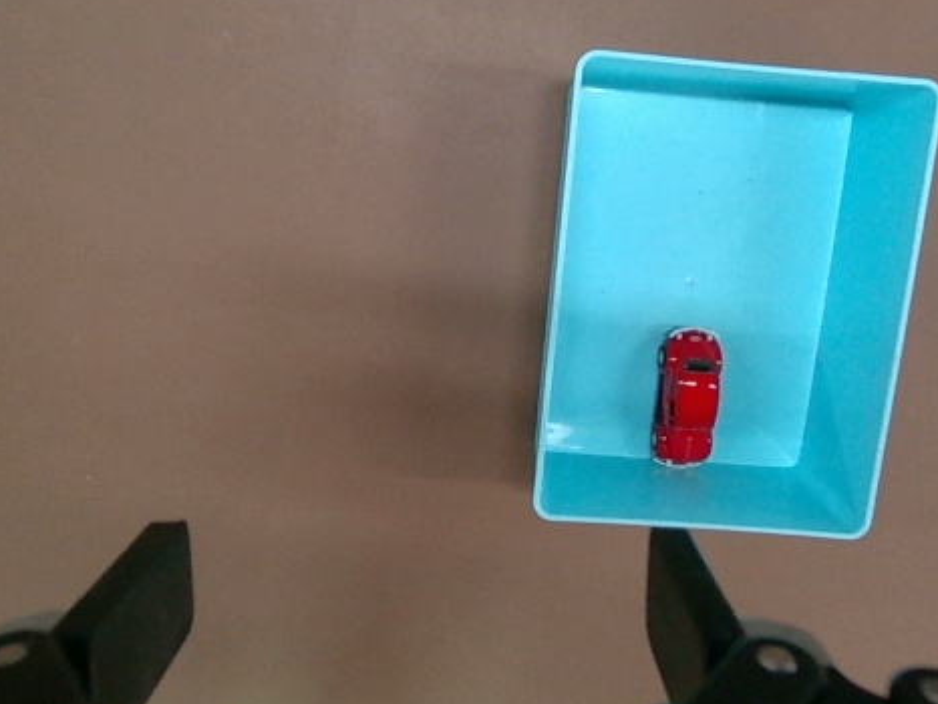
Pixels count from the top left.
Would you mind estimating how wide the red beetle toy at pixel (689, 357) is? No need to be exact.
The red beetle toy at pixel (689, 357) measures 4 cm across.

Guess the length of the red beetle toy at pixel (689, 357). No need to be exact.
The actual length of the red beetle toy at pixel (689, 357) is close to 11 cm.

